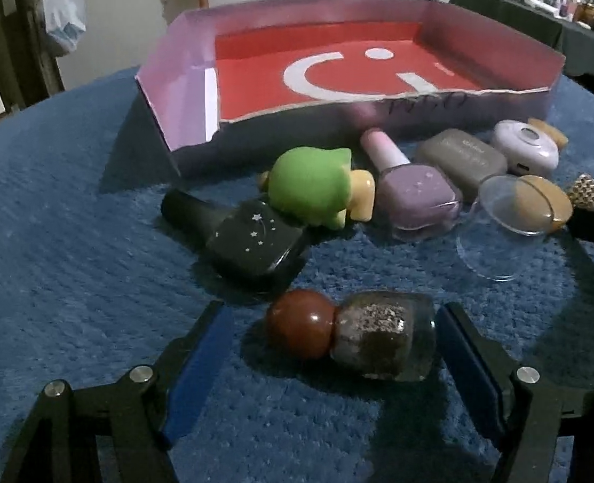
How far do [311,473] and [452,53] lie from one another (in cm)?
41.3

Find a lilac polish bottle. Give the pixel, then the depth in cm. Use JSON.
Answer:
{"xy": [411, 184], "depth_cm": 14.5}

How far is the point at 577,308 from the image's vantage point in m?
0.111

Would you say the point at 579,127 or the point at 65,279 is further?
the point at 579,127

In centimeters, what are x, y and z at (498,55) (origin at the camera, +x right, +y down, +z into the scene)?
(20.1, -18.9, 24.9)

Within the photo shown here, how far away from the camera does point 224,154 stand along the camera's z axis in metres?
0.174

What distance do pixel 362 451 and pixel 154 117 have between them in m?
0.174

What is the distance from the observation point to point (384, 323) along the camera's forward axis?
9.8 cm

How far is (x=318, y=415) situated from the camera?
101mm

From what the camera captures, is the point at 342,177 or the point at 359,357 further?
the point at 342,177

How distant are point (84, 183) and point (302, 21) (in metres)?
0.282

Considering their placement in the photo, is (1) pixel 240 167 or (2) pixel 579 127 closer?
(1) pixel 240 167

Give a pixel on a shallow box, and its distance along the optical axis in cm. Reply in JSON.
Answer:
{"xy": [283, 24], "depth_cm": 30.8}

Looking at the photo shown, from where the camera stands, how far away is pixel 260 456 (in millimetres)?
92

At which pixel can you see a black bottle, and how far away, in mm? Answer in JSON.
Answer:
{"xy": [240, 232], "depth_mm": 131}

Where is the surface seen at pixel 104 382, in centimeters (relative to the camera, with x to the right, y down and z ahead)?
(-7.9, 5.7, 10.8)

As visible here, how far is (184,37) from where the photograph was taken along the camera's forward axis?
28.5 cm

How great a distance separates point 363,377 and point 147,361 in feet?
0.270

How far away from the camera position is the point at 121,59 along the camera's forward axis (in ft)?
3.532

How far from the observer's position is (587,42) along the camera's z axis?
0.702 metres

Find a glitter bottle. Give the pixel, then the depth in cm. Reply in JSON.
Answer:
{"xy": [379, 334], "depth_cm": 9.7}
